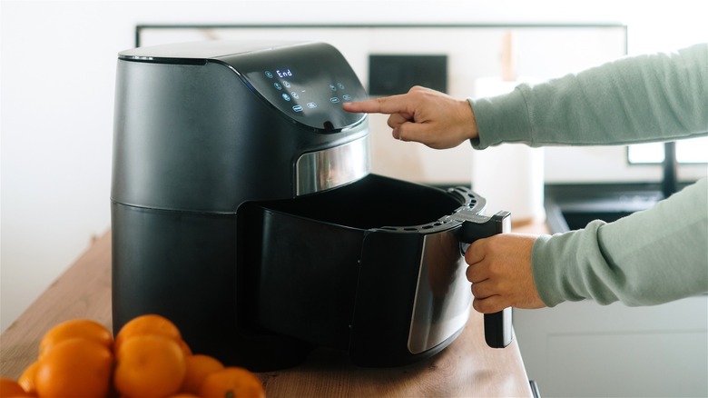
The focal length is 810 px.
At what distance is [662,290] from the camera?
68 cm

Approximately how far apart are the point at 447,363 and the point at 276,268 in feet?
0.73

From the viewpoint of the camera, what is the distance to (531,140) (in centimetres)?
99

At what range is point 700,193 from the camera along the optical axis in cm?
66

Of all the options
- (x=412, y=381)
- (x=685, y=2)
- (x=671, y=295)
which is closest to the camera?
(x=671, y=295)

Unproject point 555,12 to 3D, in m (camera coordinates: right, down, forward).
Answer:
(0.40, -0.37, 1.61)

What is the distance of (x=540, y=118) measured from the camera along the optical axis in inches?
38.5

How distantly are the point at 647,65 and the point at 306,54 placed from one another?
425mm

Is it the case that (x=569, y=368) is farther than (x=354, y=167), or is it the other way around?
(x=569, y=368)

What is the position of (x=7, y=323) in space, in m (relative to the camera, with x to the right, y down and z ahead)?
(-0.73, 0.26, 1.72)

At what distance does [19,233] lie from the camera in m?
1.68

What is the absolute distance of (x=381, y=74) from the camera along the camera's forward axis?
5.31ft

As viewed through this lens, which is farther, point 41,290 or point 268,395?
point 41,290

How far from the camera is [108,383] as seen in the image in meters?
0.63

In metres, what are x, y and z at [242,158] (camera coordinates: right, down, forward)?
(-0.10, -0.04, 0.75)

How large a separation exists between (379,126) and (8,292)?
33.5 inches

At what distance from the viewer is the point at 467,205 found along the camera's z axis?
2.82 feet

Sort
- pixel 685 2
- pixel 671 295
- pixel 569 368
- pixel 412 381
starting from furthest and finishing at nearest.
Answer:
pixel 685 2 > pixel 569 368 > pixel 412 381 > pixel 671 295

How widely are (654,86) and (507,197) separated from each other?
0.52 m

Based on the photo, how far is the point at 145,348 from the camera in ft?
2.04

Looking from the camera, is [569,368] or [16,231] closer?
[569,368]

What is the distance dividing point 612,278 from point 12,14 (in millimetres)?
1332

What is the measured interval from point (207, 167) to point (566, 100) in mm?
459
